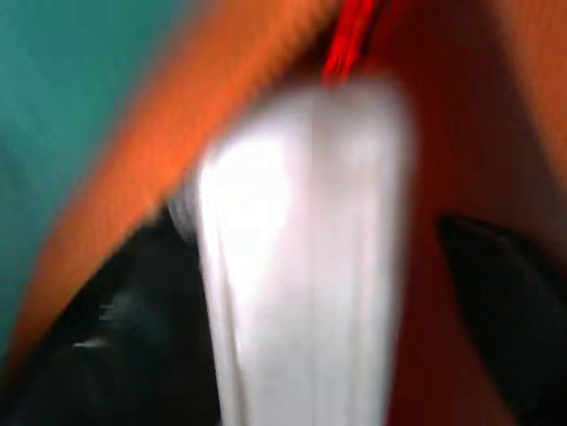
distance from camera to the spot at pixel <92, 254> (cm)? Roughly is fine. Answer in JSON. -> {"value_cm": 6}
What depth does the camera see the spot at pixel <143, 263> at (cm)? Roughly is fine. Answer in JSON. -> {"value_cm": 6}
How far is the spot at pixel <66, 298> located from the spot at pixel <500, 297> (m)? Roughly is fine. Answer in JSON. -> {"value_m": 0.08}
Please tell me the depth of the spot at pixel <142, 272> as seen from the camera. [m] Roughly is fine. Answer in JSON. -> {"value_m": 0.06}
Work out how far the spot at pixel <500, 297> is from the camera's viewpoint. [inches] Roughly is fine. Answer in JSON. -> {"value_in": 3}
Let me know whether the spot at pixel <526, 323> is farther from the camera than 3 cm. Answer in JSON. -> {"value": true}
